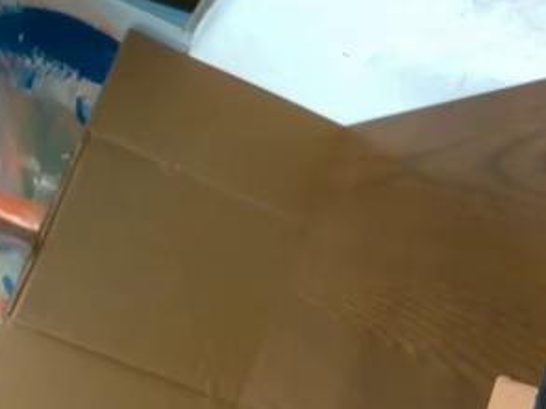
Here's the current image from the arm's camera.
the spot at pixel 4,380 vs the spot at pixel 400,258 nearer camera - the spot at pixel 400,258
the large flat brown cardboard sheet near 154,291 depth value - 116.0 centimetres
depth of the spot at pixel 524,287 - 62.7 centimetres
lens-to-spot at pixel 269,150 distance - 121.9 centimetres
closest to lens, the spot at pixel 424,206 or the spot at pixel 17,311 - the spot at pixel 424,206
the spot at pixel 282,237 depth value - 123.3 centimetres
Euclidean distance the large flat brown cardboard sheet near 154,291 to the spot at pixel 400,258 - 51.2 centimetres
the spot at pixel 282,237 ↔ the spot at pixel 17,311 distance - 53.5 centimetres
